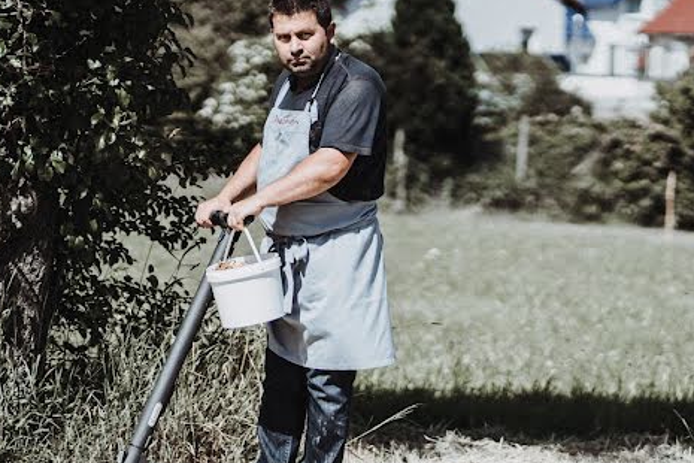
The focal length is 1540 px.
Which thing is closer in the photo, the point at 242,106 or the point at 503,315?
the point at 503,315

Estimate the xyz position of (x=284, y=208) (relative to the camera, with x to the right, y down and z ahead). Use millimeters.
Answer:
(-229, -85, 5692)

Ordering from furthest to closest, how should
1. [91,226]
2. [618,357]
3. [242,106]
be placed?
1. [242,106]
2. [618,357]
3. [91,226]

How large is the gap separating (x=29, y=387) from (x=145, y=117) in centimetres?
127

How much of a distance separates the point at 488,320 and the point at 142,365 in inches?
264

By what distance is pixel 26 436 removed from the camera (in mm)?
6545

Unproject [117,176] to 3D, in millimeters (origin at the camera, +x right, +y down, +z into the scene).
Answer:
(-971, -230, 6613)

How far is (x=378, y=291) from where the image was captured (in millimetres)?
5695

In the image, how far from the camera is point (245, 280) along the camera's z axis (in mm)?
5359

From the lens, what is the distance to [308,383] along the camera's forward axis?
583 centimetres

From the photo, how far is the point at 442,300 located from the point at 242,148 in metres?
7.28

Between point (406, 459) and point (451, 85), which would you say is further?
point (451, 85)

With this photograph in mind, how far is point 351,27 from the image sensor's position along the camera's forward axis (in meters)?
35.6

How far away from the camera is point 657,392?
31.6 ft

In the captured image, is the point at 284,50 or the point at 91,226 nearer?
the point at 284,50

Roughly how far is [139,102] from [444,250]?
13.7m

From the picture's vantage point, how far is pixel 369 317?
222 inches

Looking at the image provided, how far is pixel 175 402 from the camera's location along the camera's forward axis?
21.8 feet

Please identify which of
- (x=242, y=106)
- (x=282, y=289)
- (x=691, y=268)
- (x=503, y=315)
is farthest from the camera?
(x=242, y=106)

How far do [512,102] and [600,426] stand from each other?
2176 cm

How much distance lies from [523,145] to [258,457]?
22185mm

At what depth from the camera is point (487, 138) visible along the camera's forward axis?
94.4 ft

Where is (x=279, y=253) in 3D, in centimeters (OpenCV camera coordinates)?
(-25, 8, 578)
